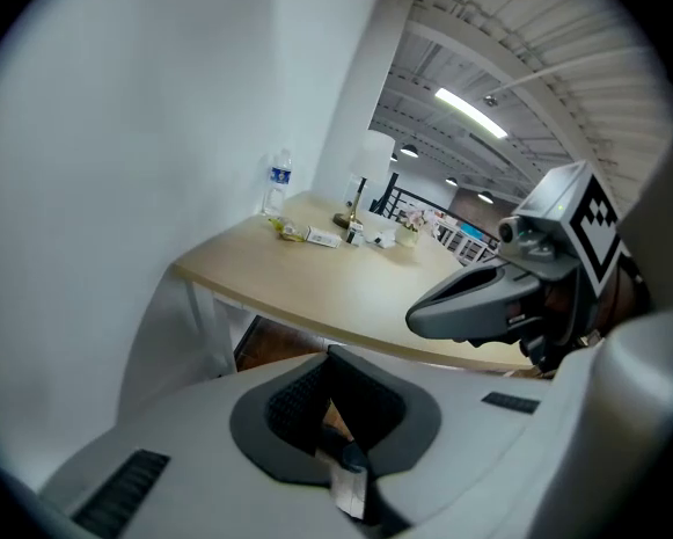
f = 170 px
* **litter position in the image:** (308,237)
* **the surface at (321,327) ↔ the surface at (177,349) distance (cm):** 37.8
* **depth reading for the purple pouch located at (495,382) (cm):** Purple pouch not found.
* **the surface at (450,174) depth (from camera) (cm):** 468.1
